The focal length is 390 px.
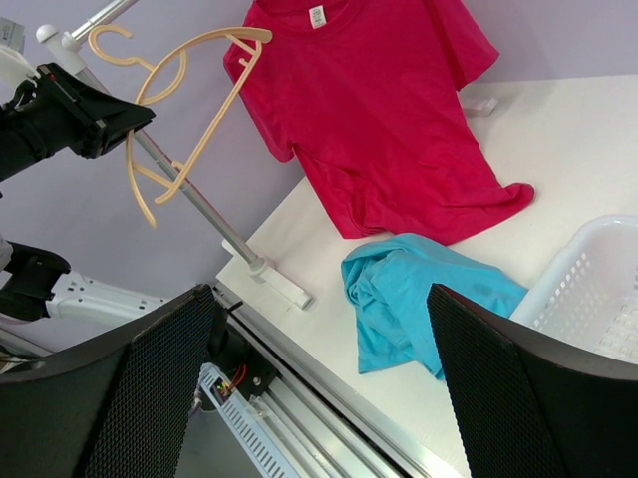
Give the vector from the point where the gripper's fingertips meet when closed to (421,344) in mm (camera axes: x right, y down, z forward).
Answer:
(125, 108, 341)

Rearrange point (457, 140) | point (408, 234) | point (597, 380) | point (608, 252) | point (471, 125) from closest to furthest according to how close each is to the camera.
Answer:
point (597, 380)
point (608, 252)
point (408, 234)
point (457, 140)
point (471, 125)

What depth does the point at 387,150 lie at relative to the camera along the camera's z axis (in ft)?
2.554

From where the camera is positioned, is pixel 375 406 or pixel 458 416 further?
pixel 375 406

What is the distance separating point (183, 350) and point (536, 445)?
0.096m

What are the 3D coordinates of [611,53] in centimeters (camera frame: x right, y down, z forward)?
(48.8, -32.2, 65.3)

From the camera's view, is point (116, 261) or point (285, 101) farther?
point (116, 261)

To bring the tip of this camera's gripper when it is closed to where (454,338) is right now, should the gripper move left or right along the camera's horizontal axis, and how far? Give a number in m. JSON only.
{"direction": "right", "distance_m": 0.043}

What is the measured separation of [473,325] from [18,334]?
3.035 ft

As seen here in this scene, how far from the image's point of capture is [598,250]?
1.367 feet

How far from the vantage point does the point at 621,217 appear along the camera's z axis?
40.2 cm

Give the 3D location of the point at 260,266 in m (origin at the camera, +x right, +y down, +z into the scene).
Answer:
(-0.131, 0.048, 0.818)

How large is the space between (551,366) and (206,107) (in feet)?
2.964

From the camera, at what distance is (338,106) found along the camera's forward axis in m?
0.753

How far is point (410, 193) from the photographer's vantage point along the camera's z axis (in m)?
0.734

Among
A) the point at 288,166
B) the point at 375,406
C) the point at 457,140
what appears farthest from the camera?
the point at 288,166

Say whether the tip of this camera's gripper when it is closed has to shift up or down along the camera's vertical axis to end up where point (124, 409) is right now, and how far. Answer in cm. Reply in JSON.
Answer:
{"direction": "down", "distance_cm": 1.7}

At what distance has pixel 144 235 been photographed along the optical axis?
0.855m

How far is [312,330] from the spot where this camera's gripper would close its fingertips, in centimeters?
54.0

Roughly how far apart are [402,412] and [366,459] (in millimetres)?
73

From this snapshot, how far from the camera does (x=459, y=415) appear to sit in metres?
0.118

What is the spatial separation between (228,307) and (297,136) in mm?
394

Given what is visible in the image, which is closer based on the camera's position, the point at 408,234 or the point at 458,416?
the point at 458,416

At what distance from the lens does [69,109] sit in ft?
1.389

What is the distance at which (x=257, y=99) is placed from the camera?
778mm

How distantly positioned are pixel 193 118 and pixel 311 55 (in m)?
0.307

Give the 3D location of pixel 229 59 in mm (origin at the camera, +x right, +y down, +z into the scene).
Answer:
(-177, -350, 737)
